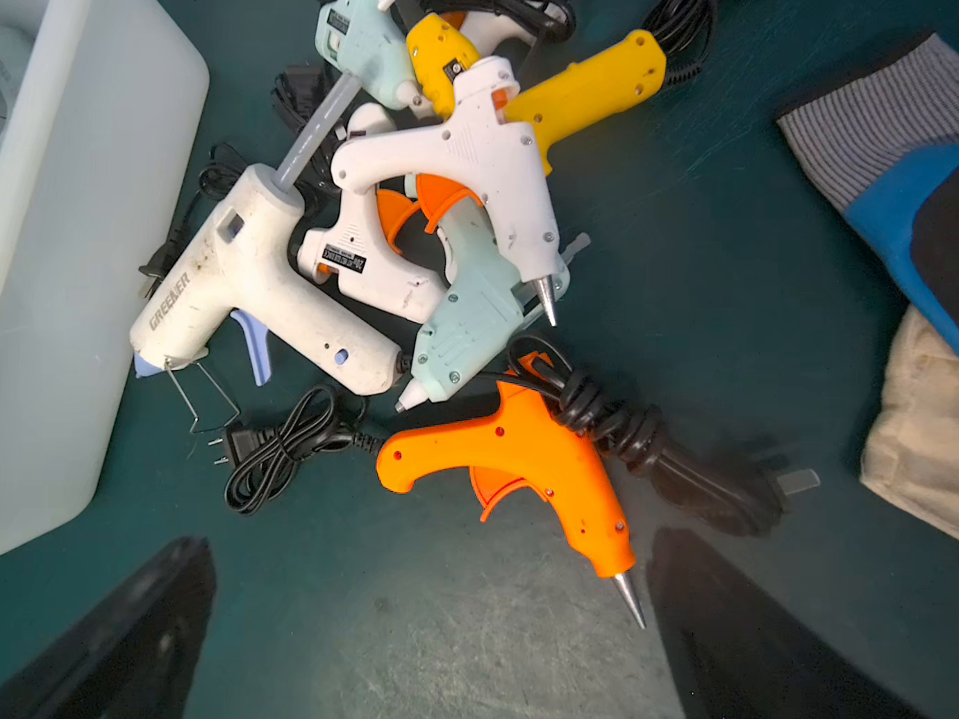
Reading the picture downward from its upper edge, which comes last, the orange glue gun at <516, 450> or the white glue gun at <230, 270>? the orange glue gun
Suppose the white glue gun at <230, 270> got nudged directly toward the orange glue gun at <516, 450>. Would it move to the right or left in the image? right
Which side edge of the image is the white glue gun at <230, 270> close to, left or right? left
